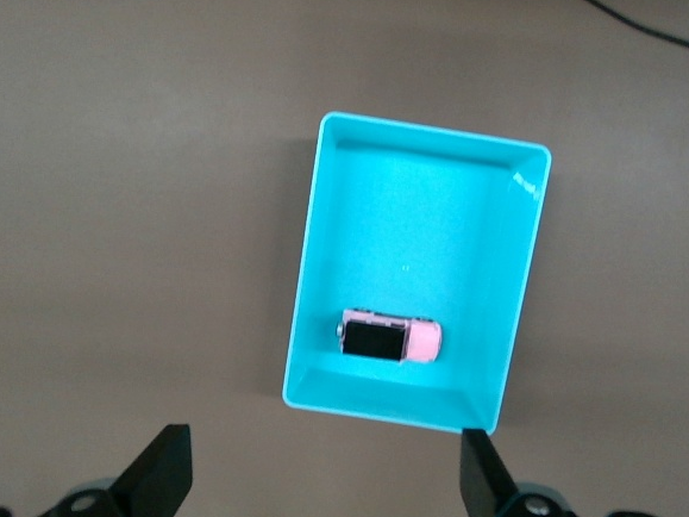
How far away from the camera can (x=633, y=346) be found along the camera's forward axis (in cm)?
58.5

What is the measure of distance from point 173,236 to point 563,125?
20.31 inches

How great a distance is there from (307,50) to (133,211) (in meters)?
0.302

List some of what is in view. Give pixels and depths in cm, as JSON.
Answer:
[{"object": "jeep", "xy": [390, 337], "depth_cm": 54.5}]

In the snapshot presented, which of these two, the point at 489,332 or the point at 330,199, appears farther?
the point at 330,199

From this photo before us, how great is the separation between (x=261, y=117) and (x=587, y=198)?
0.424 meters

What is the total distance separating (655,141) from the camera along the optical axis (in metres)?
0.561

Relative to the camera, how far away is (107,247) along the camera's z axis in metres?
0.613

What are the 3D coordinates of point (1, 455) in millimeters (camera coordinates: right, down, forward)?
(-479, 276, 648)

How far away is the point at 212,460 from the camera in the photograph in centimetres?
63.1

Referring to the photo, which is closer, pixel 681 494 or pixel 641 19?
pixel 641 19

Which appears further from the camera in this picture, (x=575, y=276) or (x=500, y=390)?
(x=575, y=276)

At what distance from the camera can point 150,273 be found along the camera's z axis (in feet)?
2.010

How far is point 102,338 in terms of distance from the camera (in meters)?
0.625

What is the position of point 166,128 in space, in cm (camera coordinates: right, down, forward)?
(-22.6, -16.5, 59.4)

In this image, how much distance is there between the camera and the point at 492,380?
0.507 meters

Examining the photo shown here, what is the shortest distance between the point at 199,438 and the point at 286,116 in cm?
44.6

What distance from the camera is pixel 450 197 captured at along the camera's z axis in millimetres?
580
